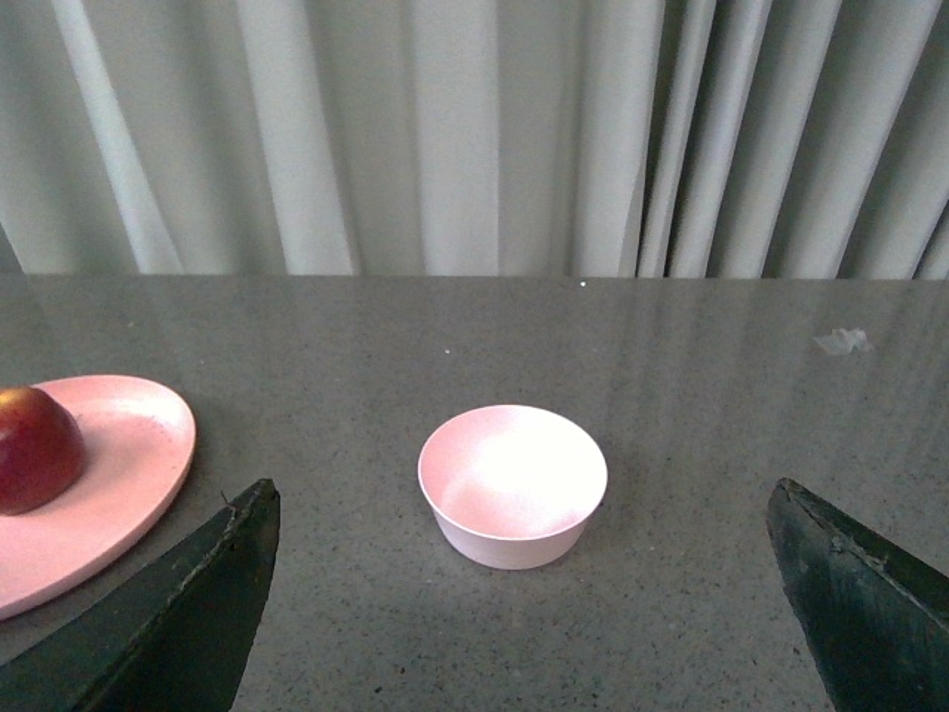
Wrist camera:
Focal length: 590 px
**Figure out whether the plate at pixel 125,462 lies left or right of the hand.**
Confirmed: left.

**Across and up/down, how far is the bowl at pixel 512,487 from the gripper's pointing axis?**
The alignment correction needed for the bowl at pixel 512,487 in the end effector's frame is 0.7 inches to the right and 8.7 inches down.

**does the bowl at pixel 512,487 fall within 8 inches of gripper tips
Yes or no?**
no

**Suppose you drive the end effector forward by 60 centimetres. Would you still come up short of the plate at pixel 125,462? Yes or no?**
no

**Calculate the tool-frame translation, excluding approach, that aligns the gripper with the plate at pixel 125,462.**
You'd move 10.6 inches to the left and 8.4 inches down.

